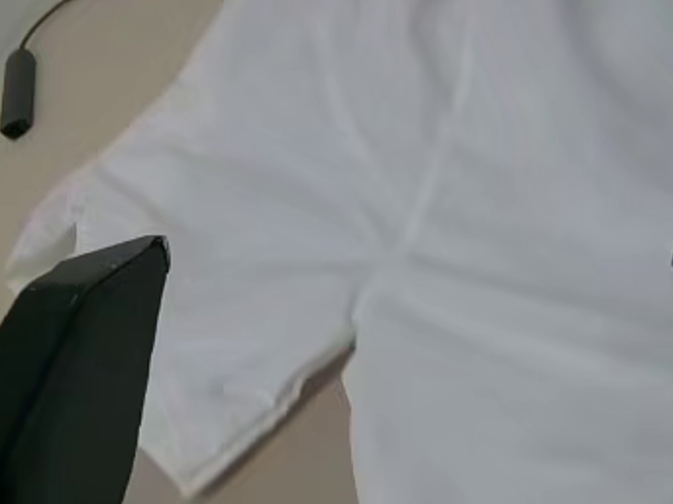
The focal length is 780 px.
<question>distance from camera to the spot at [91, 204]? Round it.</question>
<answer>47cm</answer>
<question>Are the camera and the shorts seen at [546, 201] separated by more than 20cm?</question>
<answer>yep</answer>
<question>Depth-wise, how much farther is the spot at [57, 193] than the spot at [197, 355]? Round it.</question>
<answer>13cm</answer>
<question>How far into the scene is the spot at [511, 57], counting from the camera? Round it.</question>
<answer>32cm</answer>
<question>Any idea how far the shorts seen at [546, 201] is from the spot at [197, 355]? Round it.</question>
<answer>17cm</answer>
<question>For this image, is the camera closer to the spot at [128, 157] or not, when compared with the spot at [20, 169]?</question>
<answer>yep</answer>
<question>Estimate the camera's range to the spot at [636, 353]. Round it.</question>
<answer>24cm</answer>
